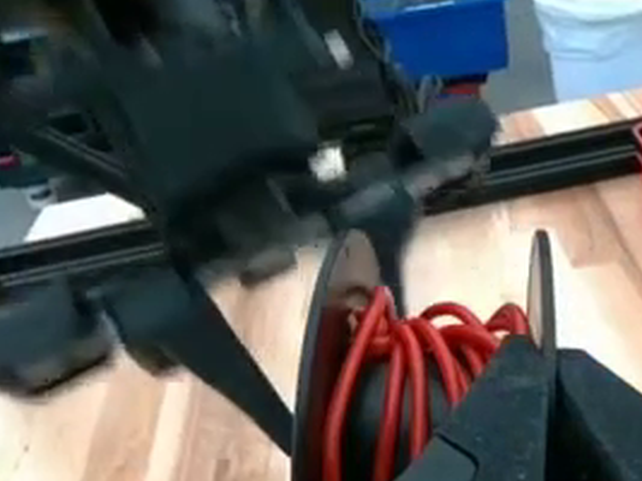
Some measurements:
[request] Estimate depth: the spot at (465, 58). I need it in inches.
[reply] 81.1
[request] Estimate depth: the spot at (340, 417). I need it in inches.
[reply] 4.7
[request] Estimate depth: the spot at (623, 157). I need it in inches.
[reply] 26.5
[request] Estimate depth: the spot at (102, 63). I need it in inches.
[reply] 9.7
